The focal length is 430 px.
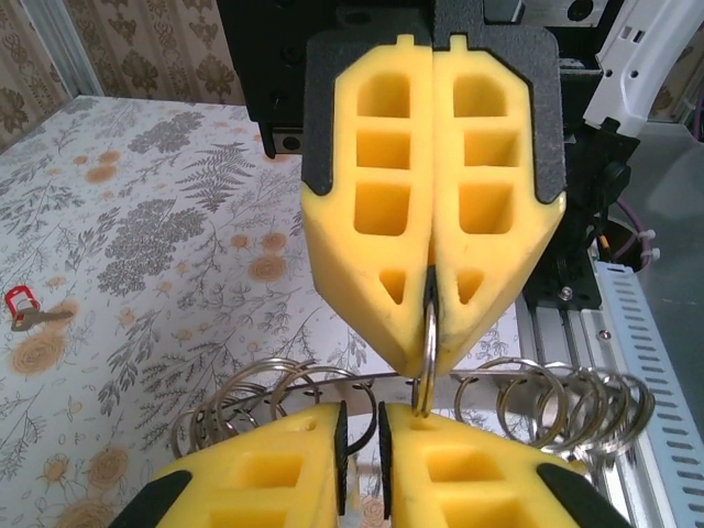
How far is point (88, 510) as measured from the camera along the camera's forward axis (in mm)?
298

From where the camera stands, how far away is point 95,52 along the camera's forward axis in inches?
29.23

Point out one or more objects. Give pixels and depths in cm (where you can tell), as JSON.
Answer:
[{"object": "red-headed key", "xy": [22, 312], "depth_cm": 41.1}, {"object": "keyring", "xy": [528, 400]}]

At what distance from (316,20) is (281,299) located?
34.2cm

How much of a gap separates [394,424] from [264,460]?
2.4cm

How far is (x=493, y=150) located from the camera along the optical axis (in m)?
0.087

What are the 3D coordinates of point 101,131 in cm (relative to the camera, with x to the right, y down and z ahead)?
(-39.1, -20.5, 65.3)

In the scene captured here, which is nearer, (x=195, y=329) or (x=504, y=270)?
(x=504, y=270)

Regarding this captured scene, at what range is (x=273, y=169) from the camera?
1.898ft

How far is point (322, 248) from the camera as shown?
0.082m

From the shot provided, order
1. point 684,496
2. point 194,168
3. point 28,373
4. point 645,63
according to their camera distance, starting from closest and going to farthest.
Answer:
point 684,496 → point 645,63 → point 28,373 → point 194,168

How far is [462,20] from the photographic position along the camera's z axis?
91 millimetres

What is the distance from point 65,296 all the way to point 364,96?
457mm

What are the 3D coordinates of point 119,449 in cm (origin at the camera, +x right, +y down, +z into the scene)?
(-18.2, 14.2, 32.6)

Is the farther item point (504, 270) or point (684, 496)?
point (684, 496)

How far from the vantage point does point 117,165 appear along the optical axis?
589 millimetres

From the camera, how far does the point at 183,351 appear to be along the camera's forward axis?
0.386 metres

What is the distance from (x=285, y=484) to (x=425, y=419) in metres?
0.027
